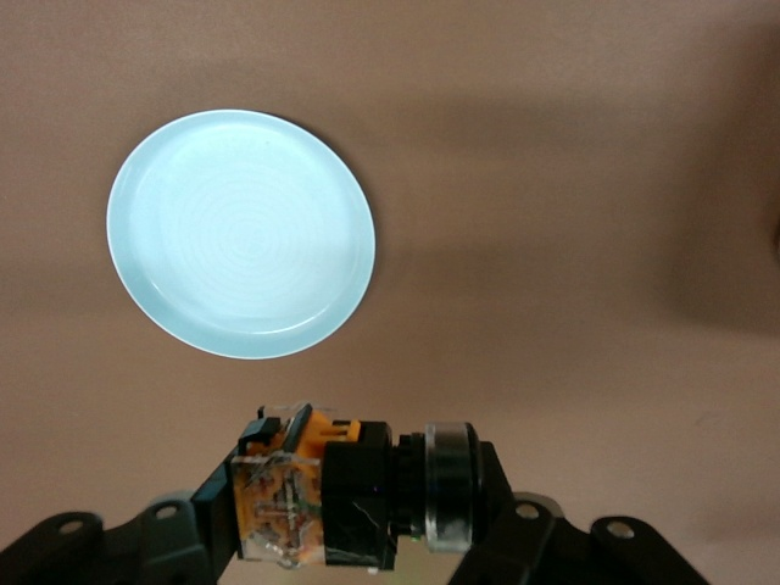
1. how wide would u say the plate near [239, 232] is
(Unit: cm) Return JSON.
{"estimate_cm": 18.5}
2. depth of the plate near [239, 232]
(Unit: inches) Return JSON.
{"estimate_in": 13.7}
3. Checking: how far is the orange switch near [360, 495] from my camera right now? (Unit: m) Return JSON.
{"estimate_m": 0.117}
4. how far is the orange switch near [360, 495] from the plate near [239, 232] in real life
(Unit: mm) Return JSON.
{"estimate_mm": 271}
